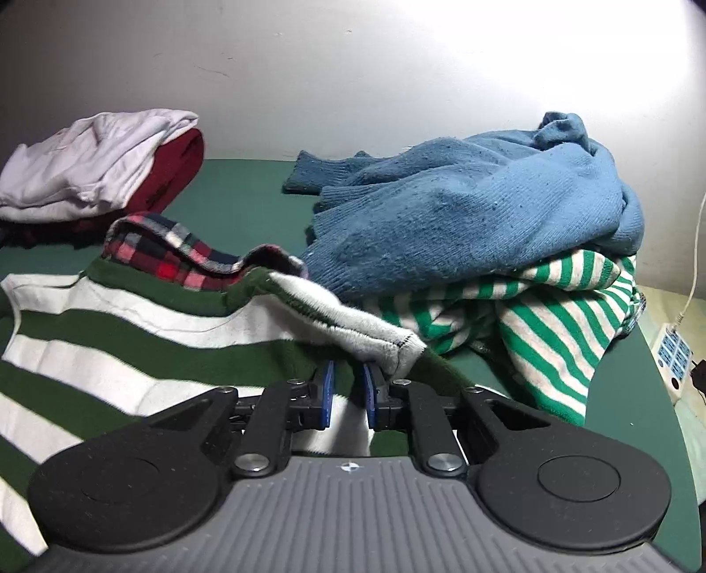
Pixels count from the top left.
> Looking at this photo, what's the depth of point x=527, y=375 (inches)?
6.9
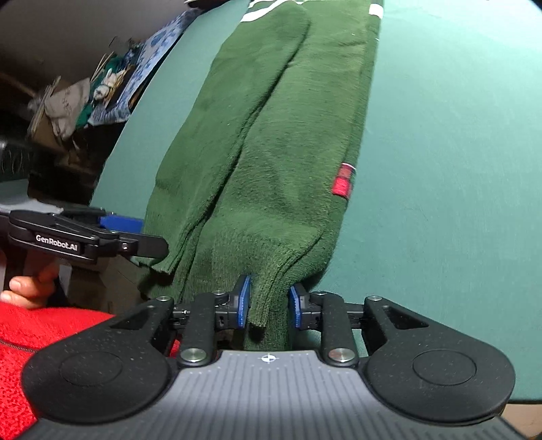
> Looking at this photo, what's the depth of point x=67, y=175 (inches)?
52.7
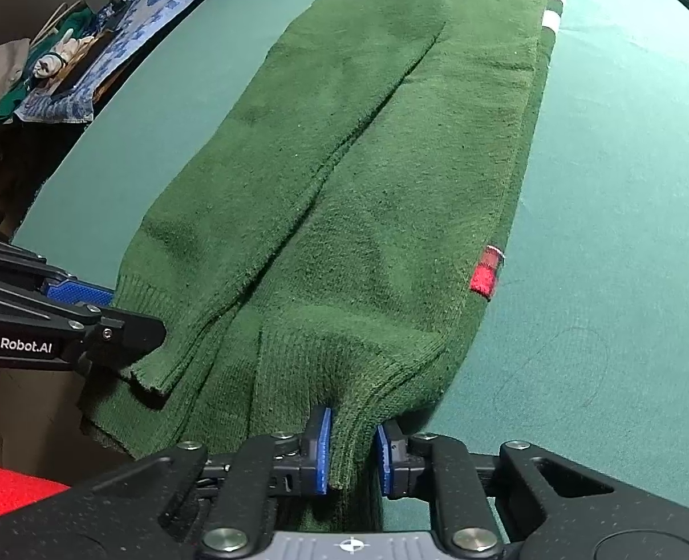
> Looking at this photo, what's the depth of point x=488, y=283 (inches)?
6.6
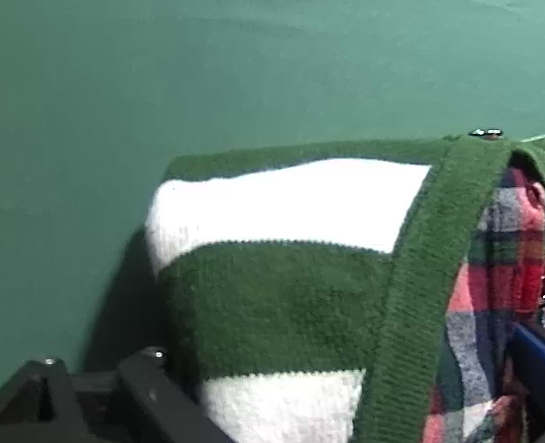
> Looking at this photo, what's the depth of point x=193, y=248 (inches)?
4.9
